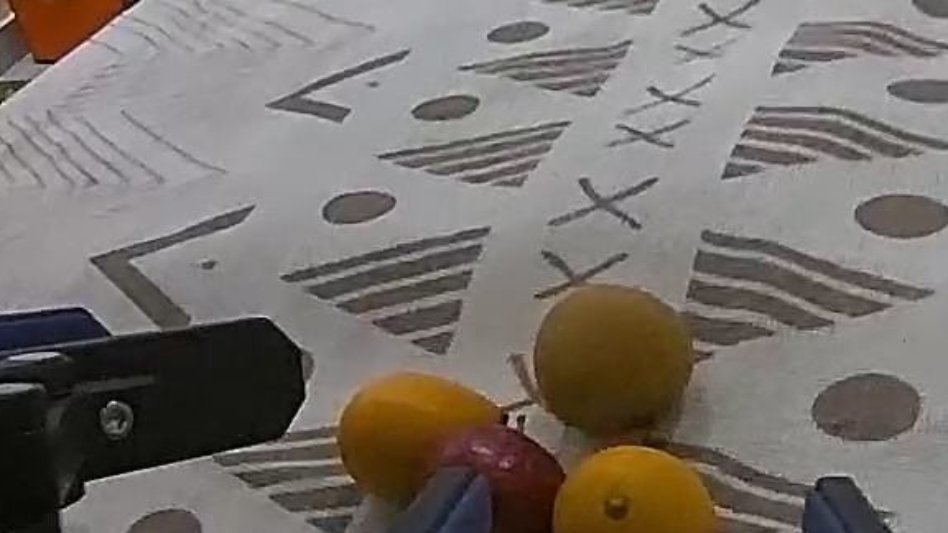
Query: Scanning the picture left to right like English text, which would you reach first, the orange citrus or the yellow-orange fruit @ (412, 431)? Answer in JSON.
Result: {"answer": "the yellow-orange fruit"}
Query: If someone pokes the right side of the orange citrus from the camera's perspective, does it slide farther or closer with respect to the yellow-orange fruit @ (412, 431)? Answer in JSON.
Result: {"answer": "closer"}
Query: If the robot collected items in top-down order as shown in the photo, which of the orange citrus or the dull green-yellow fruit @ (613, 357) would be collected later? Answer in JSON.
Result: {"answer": "the orange citrus"}
